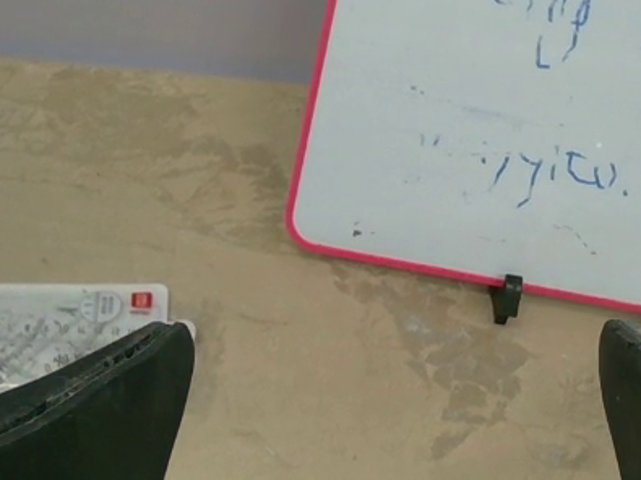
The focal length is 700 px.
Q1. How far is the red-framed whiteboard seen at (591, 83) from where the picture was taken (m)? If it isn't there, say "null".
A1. 0.474 metres or so.

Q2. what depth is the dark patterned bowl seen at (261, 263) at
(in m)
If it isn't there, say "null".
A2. null

